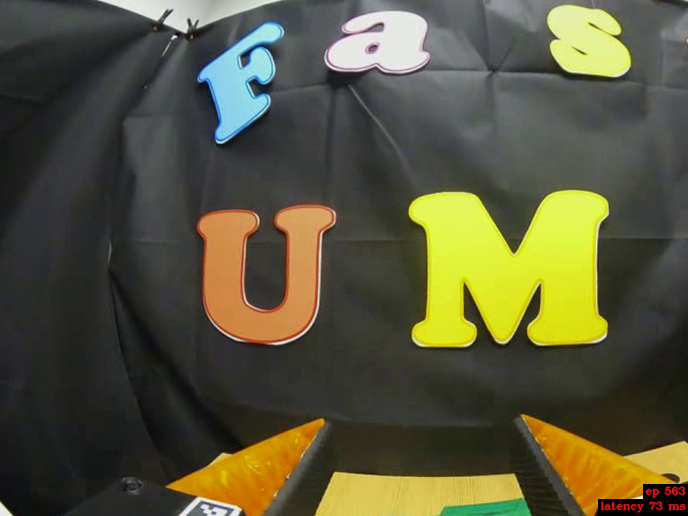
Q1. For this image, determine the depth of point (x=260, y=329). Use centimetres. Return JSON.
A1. {"value_cm": 72.6}

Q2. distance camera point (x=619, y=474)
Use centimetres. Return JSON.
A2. {"value_cm": 6.8}

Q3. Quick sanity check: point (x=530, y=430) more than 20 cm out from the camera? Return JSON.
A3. {"value": false}

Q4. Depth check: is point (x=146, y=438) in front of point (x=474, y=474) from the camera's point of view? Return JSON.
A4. {"value": false}

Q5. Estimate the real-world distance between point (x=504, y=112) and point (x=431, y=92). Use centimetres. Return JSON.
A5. {"value_cm": 16.1}

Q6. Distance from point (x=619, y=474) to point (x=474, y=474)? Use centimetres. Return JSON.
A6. {"value_cm": 71.5}

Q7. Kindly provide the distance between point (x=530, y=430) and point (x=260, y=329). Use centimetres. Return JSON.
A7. {"value_cm": 66.4}

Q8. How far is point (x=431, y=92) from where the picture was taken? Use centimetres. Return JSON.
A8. {"value_cm": 68.4}

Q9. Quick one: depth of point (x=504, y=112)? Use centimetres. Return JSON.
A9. {"value_cm": 62.9}

